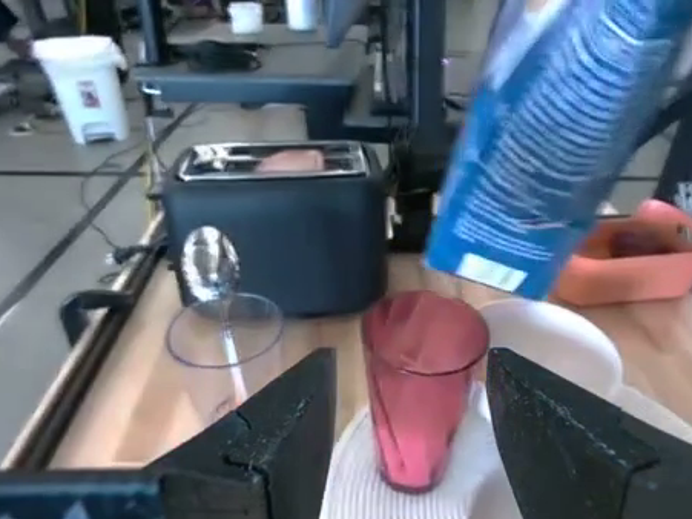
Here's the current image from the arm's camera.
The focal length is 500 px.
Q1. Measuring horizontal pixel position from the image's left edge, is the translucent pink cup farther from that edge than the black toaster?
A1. Yes.

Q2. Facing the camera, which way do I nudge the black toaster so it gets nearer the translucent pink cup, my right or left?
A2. Left.

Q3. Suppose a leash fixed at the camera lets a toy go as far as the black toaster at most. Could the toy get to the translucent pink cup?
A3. Yes.

